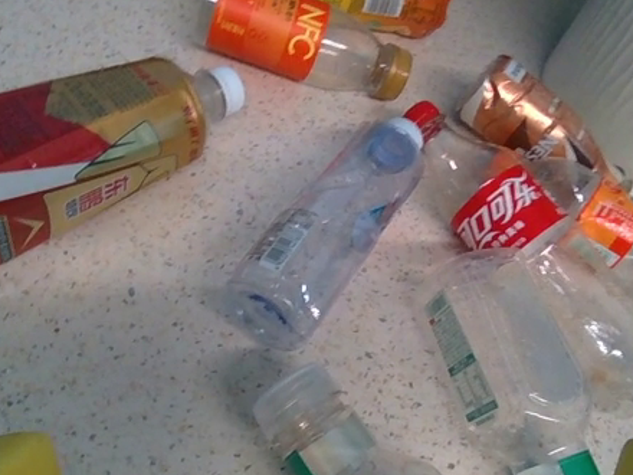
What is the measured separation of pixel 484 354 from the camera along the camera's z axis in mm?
284

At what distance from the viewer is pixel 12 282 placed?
28.5 cm

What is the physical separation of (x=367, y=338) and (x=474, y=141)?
0.696 feet

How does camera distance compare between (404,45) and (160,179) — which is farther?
(404,45)

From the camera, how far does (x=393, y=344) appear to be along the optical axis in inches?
12.97

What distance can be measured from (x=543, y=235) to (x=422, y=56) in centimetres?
23.9

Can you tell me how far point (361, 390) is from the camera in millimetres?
307

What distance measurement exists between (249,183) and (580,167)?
239 mm

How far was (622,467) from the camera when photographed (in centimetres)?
8.8

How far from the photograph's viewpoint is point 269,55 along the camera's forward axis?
40.0 centimetres

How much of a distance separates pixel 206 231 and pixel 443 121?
0.616 feet

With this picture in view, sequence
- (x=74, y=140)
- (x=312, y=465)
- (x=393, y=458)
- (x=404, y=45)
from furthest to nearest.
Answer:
(x=404, y=45)
(x=393, y=458)
(x=74, y=140)
(x=312, y=465)

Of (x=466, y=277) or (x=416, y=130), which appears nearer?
(x=466, y=277)

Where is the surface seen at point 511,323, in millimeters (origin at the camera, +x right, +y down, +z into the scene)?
(102, 45, 288)

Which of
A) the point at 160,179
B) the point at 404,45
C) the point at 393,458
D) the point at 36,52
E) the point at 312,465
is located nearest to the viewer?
the point at 312,465

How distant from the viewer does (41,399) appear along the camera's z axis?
0.844ft

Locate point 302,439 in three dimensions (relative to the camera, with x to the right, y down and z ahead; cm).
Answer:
(-0.6, 8.8, 24.2)

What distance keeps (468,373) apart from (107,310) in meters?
0.193

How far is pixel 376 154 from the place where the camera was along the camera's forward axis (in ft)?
1.161

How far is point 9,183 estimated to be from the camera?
249 mm

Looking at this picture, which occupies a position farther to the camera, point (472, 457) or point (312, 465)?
point (472, 457)

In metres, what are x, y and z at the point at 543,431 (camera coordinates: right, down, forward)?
(0.112, 0.095, 0.269)

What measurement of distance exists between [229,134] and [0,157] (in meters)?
0.162
